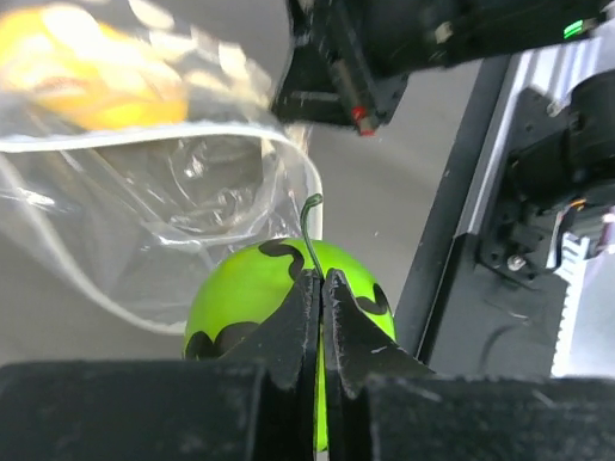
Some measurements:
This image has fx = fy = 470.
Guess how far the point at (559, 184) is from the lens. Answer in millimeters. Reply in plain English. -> The range from the camera to the point at (559, 184) is 375 millimeters.
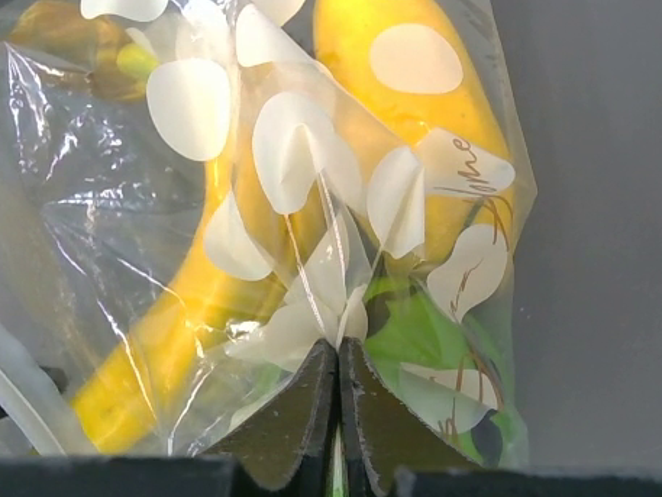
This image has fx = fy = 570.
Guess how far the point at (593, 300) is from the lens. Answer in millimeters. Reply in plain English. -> The range from the camera to the point at (593, 300) is 202 millimeters.
